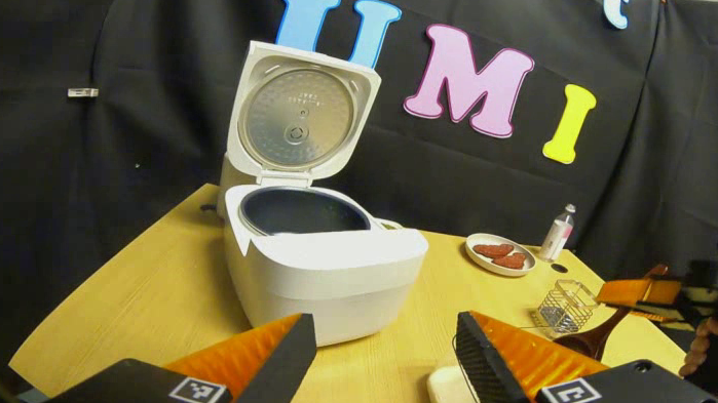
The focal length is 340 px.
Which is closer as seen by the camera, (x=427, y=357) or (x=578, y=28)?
(x=427, y=357)

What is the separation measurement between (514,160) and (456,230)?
1.042 feet

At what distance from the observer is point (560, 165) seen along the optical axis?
977mm

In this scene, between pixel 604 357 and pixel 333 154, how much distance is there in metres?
0.692

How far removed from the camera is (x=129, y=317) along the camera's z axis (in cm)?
35.2

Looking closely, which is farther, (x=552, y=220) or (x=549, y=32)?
(x=552, y=220)

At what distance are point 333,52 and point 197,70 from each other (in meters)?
0.380

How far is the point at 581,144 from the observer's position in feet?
3.112

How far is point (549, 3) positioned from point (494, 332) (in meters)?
1.133

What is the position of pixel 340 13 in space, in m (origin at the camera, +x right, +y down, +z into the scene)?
(-0.059, -0.557, 0.732)

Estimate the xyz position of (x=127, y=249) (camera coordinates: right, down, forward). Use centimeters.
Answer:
(-42.7, 11.4, 49.2)

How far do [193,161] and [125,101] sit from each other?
29.9 centimetres

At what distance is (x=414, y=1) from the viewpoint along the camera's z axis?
0.730m

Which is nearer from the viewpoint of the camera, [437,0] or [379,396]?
[379,396]

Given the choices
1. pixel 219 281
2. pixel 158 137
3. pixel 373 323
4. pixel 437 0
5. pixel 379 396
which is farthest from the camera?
pixel 158 137

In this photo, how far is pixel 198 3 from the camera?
0.660m

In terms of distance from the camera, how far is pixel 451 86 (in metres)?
0.844

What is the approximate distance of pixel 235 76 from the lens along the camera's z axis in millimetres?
776

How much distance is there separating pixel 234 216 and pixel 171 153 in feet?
1.846

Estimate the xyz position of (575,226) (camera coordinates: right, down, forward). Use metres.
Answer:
(0.844, 0.134, 1.087)

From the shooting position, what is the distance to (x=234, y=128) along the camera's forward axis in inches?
19.16

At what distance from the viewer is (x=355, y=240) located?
1.256 ft

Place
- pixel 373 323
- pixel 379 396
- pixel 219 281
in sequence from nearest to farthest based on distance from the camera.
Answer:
pixel 379 396, pixel 373 323, pixel 219 281
